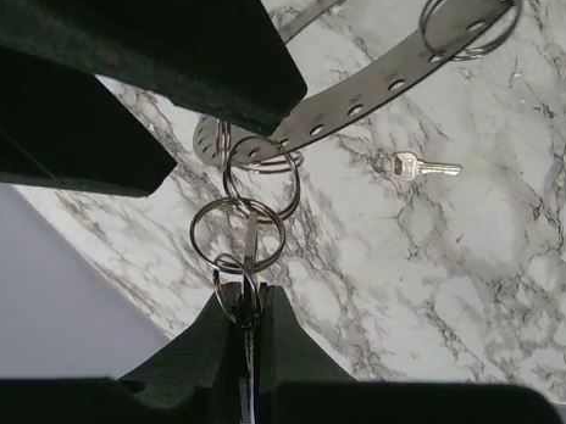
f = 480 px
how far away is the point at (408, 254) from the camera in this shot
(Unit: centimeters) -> Estimated at 45.3 centimeters.
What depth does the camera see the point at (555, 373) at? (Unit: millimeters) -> Roughly 491 millimeters.
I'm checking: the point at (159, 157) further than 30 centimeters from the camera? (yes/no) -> no
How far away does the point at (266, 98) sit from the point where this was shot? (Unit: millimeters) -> 89 millimeters or so.
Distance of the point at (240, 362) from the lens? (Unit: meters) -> The point at (240, 362) sits about 0.114 meters away.
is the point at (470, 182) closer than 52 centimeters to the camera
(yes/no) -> yes
